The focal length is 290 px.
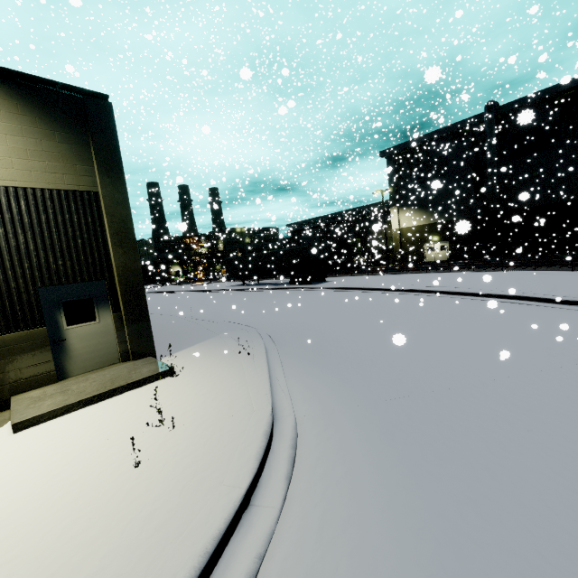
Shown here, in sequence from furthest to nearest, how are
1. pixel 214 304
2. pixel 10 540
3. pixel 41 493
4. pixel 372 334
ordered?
pixel 214 304 → pixel 372 334 → pixel 41 493 → pixel 10 540

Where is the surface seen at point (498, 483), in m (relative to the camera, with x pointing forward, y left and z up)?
(3.44, -2.49, -2.31)

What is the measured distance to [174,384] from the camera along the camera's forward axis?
700 centimetres

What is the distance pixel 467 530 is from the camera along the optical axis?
2.93 meters

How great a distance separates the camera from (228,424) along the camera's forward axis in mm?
4941

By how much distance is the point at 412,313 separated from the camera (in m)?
12.2

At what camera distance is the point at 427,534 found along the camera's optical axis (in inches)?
116

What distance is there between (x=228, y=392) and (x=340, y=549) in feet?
12.3

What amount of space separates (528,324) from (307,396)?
304 inches

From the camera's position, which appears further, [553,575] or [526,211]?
[526,211]

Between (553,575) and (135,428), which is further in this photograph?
(135,428)

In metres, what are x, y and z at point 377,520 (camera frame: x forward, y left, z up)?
(3.16, -0.97, -2.53)

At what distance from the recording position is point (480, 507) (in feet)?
10.4

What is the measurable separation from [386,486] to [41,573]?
3.68 metres

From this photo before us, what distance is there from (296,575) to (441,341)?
7.27m

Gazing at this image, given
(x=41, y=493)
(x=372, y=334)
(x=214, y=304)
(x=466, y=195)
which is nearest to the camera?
(x=41, y=493)

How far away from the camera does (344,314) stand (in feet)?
44.5

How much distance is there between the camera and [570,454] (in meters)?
3.73

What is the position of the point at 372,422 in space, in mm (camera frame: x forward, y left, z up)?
(4949, -1431, -2281)

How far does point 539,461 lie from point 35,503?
6.43 m

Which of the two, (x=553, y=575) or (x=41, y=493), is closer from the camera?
(x=553, y=575)

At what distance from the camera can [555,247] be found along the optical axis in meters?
29.4

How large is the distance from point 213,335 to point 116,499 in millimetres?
8011
